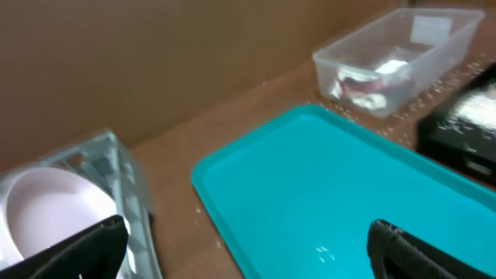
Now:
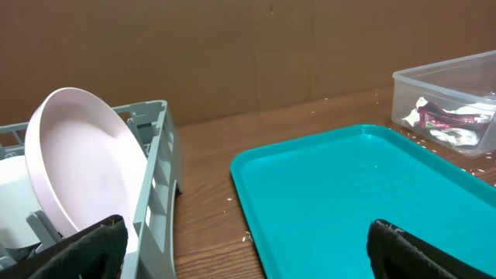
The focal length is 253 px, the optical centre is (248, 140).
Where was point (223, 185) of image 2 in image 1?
[190, 198]
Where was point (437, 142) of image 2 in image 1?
[357, 109]
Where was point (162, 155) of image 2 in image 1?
[126, 193]
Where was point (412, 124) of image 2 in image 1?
[337, 97]
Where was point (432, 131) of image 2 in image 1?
[353, 100]
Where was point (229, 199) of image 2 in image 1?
[198, 210]
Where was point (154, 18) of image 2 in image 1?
[73, 53]
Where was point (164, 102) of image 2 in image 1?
[112, 136]
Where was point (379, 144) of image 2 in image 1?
[314, 122]
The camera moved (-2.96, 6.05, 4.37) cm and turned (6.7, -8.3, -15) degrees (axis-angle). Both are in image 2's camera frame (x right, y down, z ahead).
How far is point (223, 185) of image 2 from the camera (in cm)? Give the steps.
Match in image 1: (190, 198)
Lens distortion: small
Corrected for the turn = (190, 198) rotated by (-6.7, 8.3, 15) degrees = (209, 215)
Parallax in y = 215 − 185 = 30 px
Pixels from centre = 215 − 140 = 75 px
Depth = (focal length × move down − pixels from centre × move ahead) / parallax = (253 × 6.05 − 75 × 4.37) / 30 = (1530.65 − 327.75) / 30 = 1202.9 / 30 = 40.1 cm
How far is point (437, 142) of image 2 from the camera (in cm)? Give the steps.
Match in image 1: (357, 109)
Lens distortion: small
Corrected for the turn = (357, 109) rotated by (-6.7, 8.3, 15) degrees = (404, 174)
Parallax in x = 404 − 437 = -33 px
Pixels from centre = 404 − 248 = 156 px
Depth = (focal length × move right − pixels from centre × move ahead) / parallax = (253 × (-2.96) − 156 × 4.37) / (-33) = (-748.88 − 681.72) / (-33) = -1430.6 / (-33) = 43.4 cm
